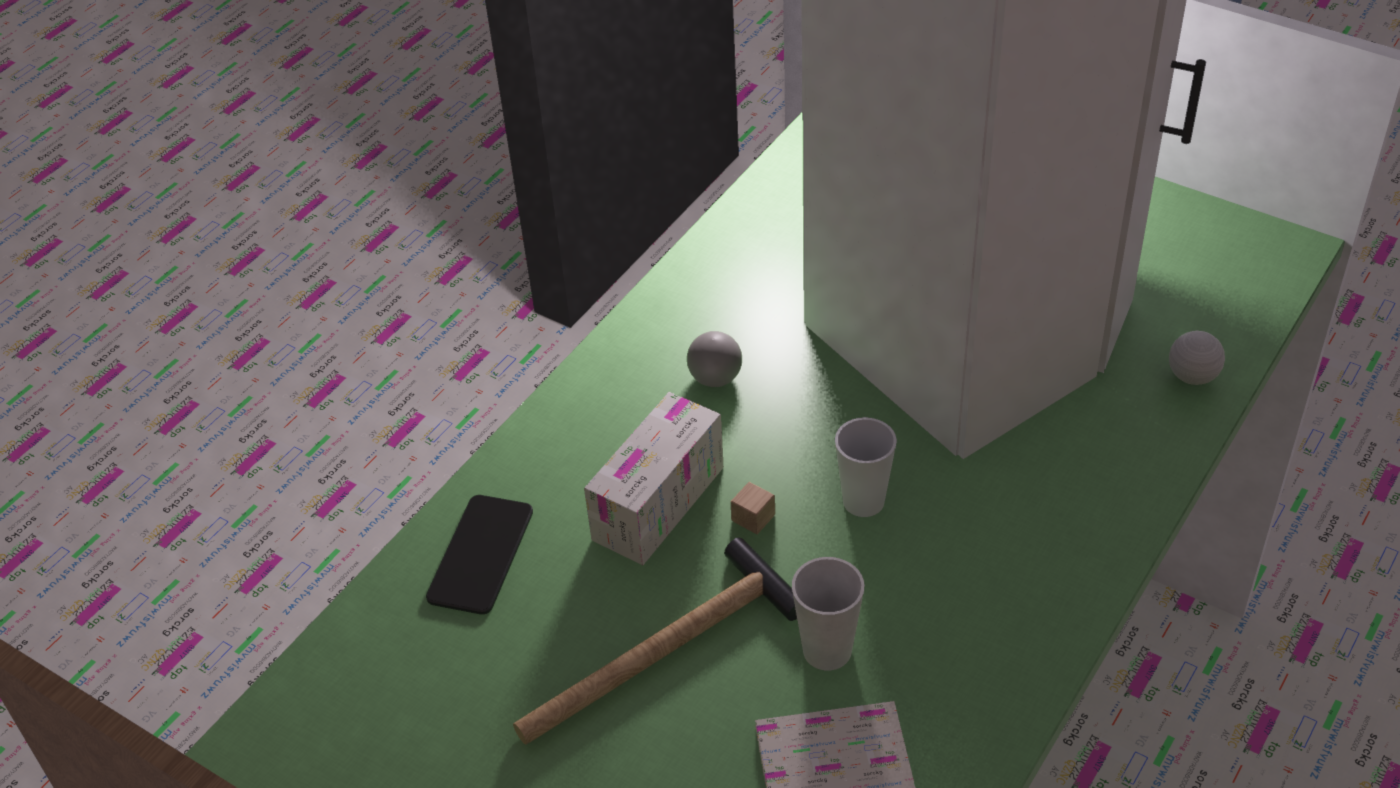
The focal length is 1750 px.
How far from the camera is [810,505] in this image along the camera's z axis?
1962 millimetres

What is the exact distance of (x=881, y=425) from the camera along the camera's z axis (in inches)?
75.05

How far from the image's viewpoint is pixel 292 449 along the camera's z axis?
10.308 ft

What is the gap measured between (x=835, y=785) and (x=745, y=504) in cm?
35.1

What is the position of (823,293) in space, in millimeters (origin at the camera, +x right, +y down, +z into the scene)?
(147, -119, 2085)

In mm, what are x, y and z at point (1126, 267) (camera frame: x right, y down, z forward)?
(487, -144, 2002)

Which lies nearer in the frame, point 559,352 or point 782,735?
point 782,735

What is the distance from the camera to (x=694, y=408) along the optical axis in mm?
1949

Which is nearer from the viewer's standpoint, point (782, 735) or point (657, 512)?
point (782, 735)

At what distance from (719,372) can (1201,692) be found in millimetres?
1103

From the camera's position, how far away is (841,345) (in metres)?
2.108

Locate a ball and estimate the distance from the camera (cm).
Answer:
(714, 359), 204.8 cm

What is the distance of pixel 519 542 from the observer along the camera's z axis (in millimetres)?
1938

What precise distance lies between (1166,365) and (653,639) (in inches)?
28.38

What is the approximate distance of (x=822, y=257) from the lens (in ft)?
6.712

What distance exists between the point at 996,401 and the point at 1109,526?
0.185m

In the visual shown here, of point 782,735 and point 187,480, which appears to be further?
point 187,480

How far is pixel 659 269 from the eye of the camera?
2.244m
